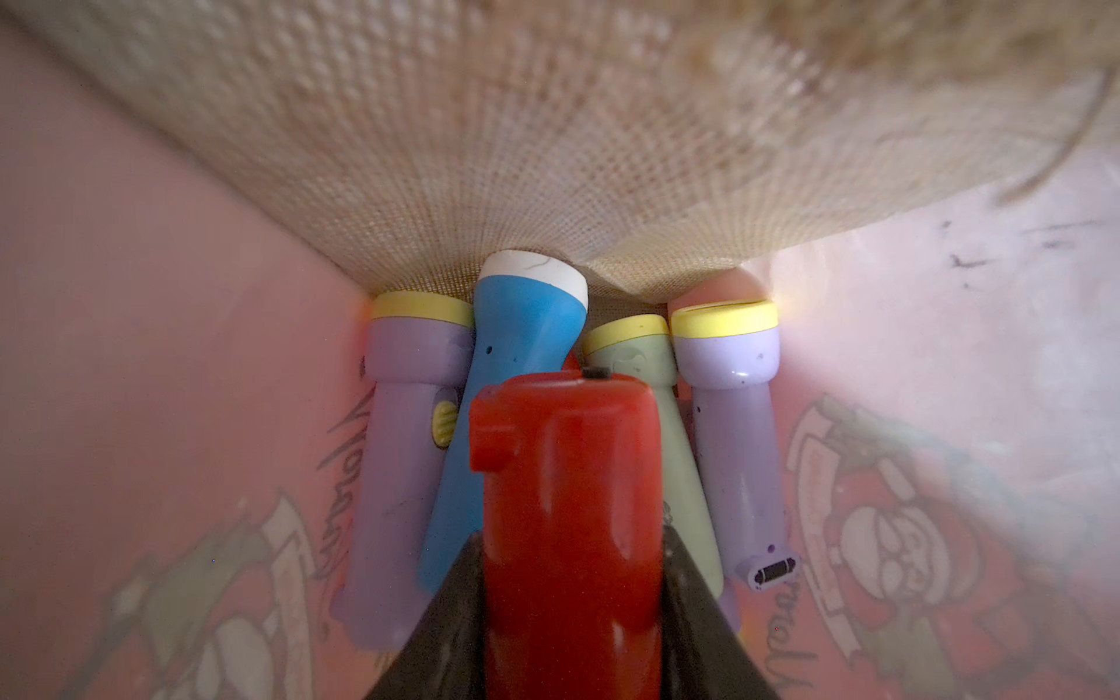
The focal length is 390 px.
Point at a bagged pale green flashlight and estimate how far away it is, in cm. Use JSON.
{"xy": [686, 474], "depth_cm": 17.3}
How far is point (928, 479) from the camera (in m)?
0.142
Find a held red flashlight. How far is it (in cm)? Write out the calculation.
Pixel: (564, 483)
Endpoints: (483, 533), (662, 529)
Size in the image = √((662 - 483)² + (533 - 529)²) = 179 px
True size ≈ 3.2 cm
Depth = focal length × true size / size in the image = 390 × 3.2 / 179 = 7.0 cm
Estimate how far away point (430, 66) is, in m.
0.053
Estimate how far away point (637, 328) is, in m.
0.186
